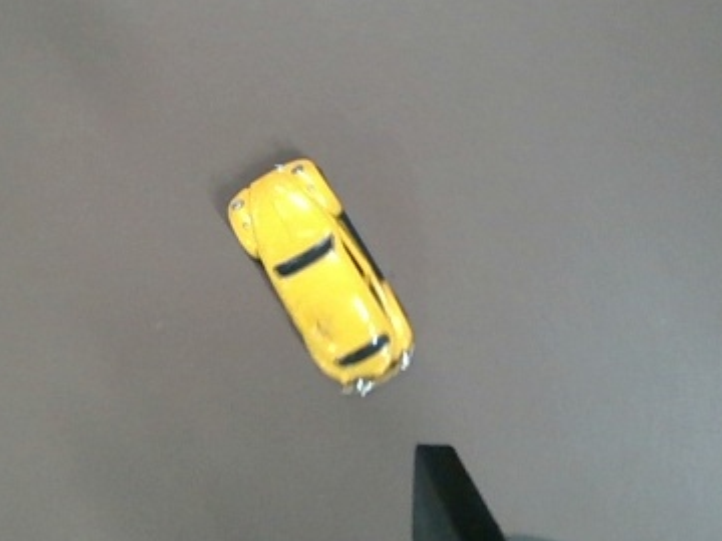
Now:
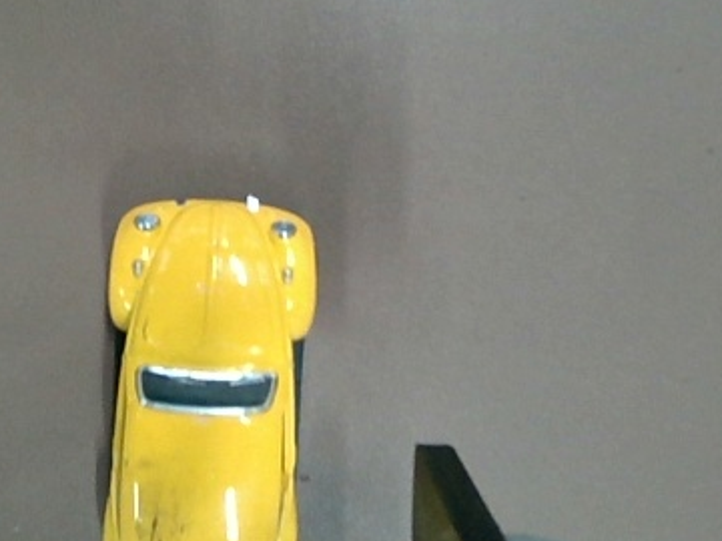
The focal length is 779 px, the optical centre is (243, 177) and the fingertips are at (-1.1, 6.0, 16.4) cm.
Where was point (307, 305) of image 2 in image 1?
[330, 196]
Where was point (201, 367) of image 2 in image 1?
[297, 250]
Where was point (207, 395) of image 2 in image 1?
[306, 259]
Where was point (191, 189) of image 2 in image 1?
[248, 177]
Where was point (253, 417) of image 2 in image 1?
[332, 256]
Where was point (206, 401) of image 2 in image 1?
[308, 262]
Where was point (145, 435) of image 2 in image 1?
[292, 291]
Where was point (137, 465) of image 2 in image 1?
[296, 305]
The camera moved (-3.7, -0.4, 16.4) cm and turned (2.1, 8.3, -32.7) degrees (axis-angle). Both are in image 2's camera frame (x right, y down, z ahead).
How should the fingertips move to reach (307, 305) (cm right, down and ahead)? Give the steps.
Same point in image 1: (330, 196)
Lens distortion: small
With the camera's turn undone = (330, 196) rotated by (-2.1, -8.3, 32.7) degrees = (191, 236)
Shift in x = 191 − 307 = -116 px
Pixels from centre = 191 − 243 = -52 px
Depth = (focal length × move right − pixels from centre × move ahead) / shift = (779 × (-3.7) − (-52) × 16.4) / (-116) = (-2882.3 − (-852.8)) / (-116) = -2029.5 / (-116) = 17.5 cm
Right of the camera = (x − centre x) × depth / focal length = (307 − 243) × 17.5 / 779 = 1.4 cm
Down from the camera = (y − centre y) × depth / focal length = (305 − 177) × 17.5 / 779 = 2.9 cm
From the fingertips = (right, down, depth) − fingertips = (1.4, 2.9, 17.5) − (-1.1, 6.0, 16.4) = (2.5, -3.1, 1.1) cm
Would the fingertips close on that exact spot? no
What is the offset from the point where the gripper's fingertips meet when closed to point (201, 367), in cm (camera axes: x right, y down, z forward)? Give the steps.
Same point in image 1: (297, 250)
Lens distortion: small
With the camera's turn undone = (297, 250) rotated by (-2.1, -8.3, 32.7) degrees = (133, 264)
Shift in y = 264 − 367 = -103 px
Pixels from centre = 264 − 177 = 87 px
Depth = (focal length × move down − pixels from centre × move ahead) / shift = (779 × (-0.4) − 87 × 16.4) / (-103) = (-311.6 − 1426.8) / (-103) = -1738.4 / (-103) = 16.9 cm
Right of the camera = (x − centre x) × depth / focal length = (201 − 243) × 16.9 / 779 = -0.9 cm
Down from the camera = (y − centre y) × depth / focal length = (367 − 177) × 16.9 / 779 = 4.1 cm
From the fingertips = (right, down, depth) − fingertips = (-0.9, 4.1, 16.9) − (-1.1, 6.0, 16.4) = (0.2, -1.9, 0.5) cm
Would the fingertips close on that exact spot? maybe
